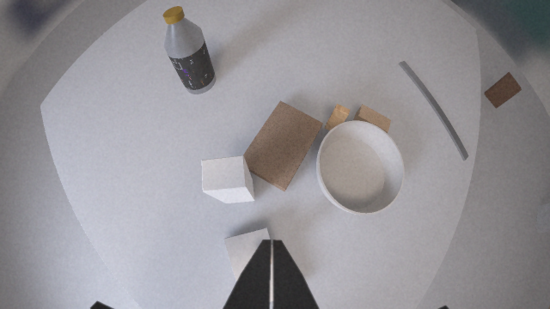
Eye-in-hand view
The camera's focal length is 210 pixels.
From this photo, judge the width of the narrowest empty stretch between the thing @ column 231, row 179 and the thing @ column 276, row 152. 1 centimeter
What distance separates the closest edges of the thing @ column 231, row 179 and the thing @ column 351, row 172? 9 centimeters
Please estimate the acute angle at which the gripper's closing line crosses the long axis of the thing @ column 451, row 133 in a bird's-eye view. 62°
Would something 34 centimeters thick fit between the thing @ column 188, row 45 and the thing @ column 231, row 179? No
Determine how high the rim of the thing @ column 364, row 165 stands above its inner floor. 5 centimeters
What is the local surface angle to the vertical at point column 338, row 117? 0°
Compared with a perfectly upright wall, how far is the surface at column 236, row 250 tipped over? 90°
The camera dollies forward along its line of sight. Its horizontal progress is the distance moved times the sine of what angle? 19°
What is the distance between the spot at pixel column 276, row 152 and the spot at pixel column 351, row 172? 13 centimeters
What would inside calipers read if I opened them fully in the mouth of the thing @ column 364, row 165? 14 centimeters
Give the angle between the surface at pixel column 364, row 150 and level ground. 0°
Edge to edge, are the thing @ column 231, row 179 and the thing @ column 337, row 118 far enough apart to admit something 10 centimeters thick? Yes
